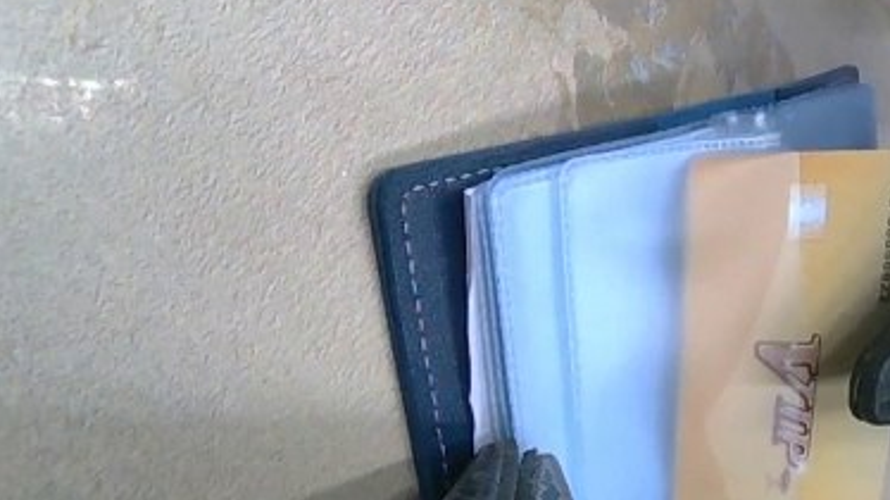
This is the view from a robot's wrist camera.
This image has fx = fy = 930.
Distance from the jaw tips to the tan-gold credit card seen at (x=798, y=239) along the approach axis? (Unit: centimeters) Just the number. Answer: 4.1
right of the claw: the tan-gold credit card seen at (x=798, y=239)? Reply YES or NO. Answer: YES.
